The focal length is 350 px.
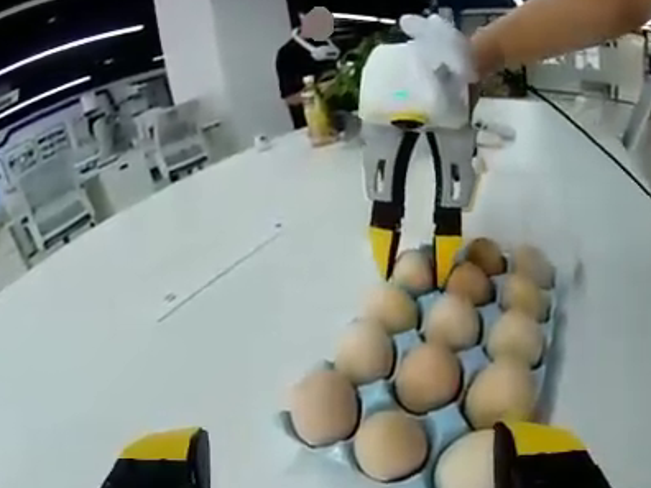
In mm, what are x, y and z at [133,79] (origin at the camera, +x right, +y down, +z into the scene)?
(-3033, -2620, 4450)

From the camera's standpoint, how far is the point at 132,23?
349.5cm

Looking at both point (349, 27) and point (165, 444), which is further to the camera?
point (349, 27)

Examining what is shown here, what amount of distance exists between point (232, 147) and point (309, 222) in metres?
2.736

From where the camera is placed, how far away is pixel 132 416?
242 millimetres

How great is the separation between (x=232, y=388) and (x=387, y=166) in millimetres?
218

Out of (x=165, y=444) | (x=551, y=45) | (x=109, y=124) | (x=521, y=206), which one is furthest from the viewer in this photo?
(x=109, y=124)

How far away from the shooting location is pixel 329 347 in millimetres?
283

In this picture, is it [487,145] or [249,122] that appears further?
[249,122]

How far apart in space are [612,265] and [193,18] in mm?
3453

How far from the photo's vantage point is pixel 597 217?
0.383 metres

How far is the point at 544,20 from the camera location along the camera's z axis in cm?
21.2

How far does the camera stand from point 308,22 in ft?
5.586

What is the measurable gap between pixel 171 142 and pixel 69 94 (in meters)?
3.342

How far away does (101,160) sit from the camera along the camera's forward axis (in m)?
2.396

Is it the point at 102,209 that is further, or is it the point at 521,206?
the point at 102,209

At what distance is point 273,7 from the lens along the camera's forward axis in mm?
2835

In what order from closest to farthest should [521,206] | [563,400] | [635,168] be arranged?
[563,400] < [521,206] < [635,168]

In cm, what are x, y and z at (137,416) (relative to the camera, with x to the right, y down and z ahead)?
(-16.6, 14.5, 24.2)

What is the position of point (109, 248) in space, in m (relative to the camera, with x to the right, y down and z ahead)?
(-0.438, 0.003, 0.608)

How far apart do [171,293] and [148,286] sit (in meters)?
0.056

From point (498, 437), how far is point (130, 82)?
5.972 metres

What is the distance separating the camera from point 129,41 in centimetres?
381.6
